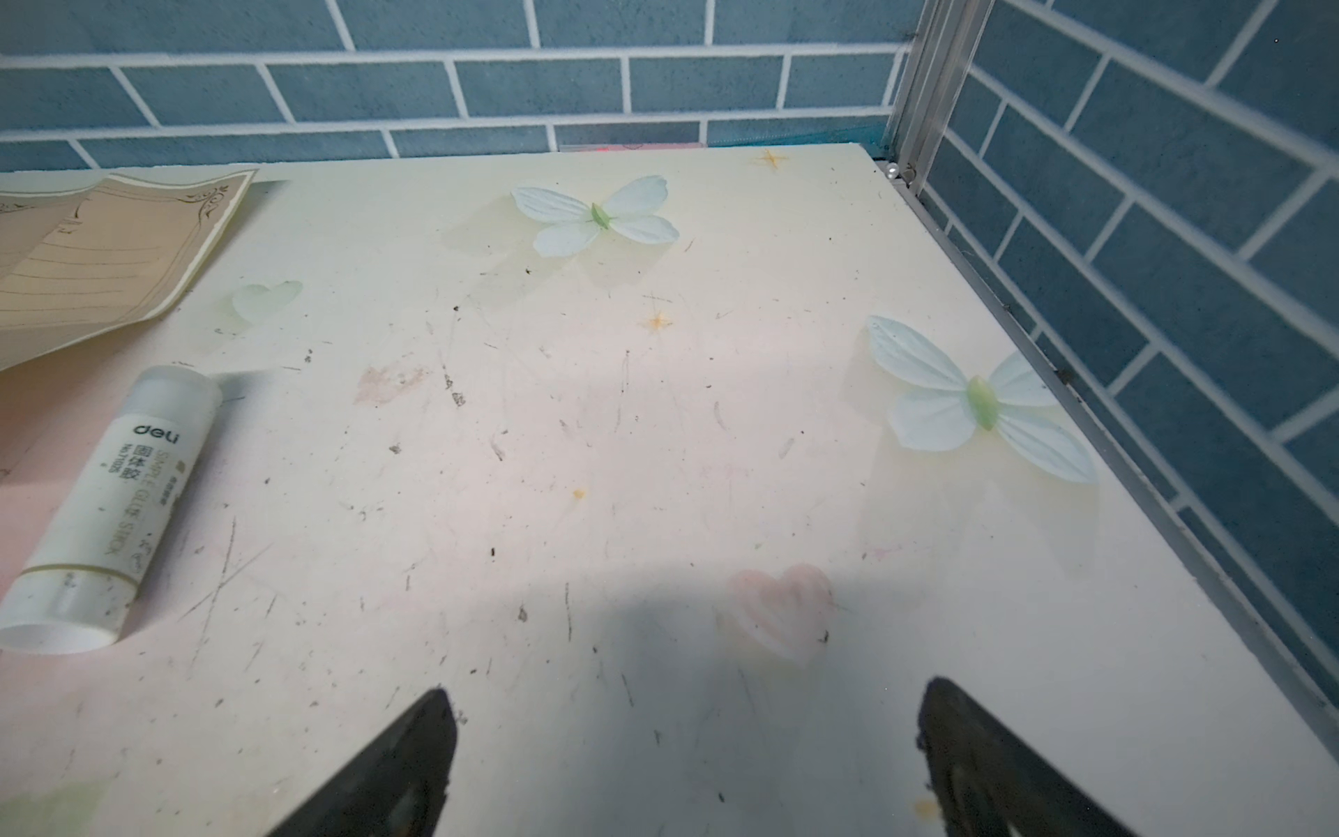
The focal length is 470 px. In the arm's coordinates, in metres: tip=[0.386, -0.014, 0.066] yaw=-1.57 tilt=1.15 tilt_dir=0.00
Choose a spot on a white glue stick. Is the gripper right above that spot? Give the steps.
White glue stick: at (127, 518)
Where the gripper would land: (673, 754)
Error right in the image ≈ -0.181 m
Error up in the image ≈ 0.060 m
Image right, in the arm's axes = (cos(yaw), sin(yaw)) = (cos(-1.57), sin(-1.57)) = (0.001, -1.000)
Image up, in the arm's axes = (-sin(yaw), cos(yaw)) = (1.000, 0.001)
Move = error right · image right + error up · image up = -0.181 · (0.001, -1.000) + 0.060 · (1.000, 0.001) = (0.060, 0.181) m
Target = tip + move = (0.386, -0.014) + (0.060, 0.181) = (0.446, 0.167) m
Distance to move = √(0.060² + 0.181²) = 0.191 m
Lined up (within 0.02 m)? 0.191 ≥ 0.02, so no
